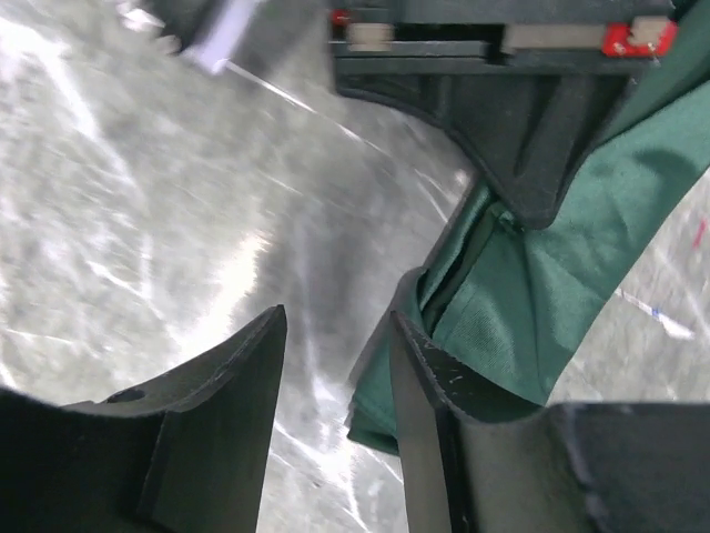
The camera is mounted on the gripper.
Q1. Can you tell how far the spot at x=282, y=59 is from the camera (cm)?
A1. 19.5

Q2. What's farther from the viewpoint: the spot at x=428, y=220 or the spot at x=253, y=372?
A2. spot at x=428, y=220

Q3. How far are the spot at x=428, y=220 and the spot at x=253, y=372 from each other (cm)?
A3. 12.8

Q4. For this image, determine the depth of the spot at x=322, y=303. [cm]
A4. 20.5

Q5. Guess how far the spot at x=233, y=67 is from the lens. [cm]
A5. 19.3

